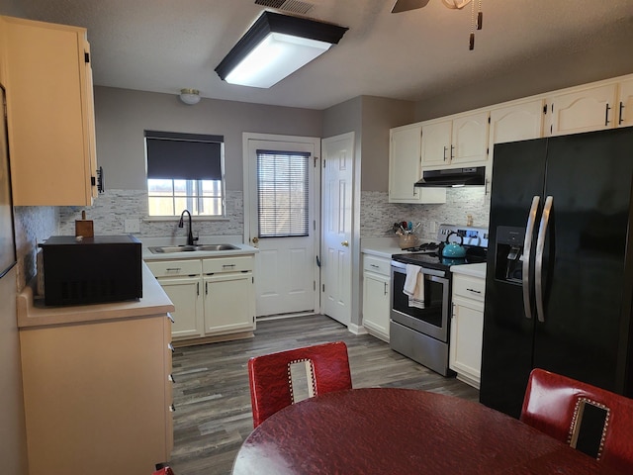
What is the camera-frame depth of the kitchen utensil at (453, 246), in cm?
340.2
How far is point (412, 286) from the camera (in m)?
3.37
